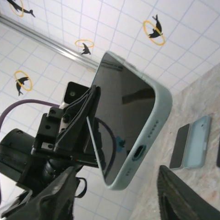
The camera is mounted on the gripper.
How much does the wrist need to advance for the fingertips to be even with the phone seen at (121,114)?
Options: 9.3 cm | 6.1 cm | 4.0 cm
4.0 cm
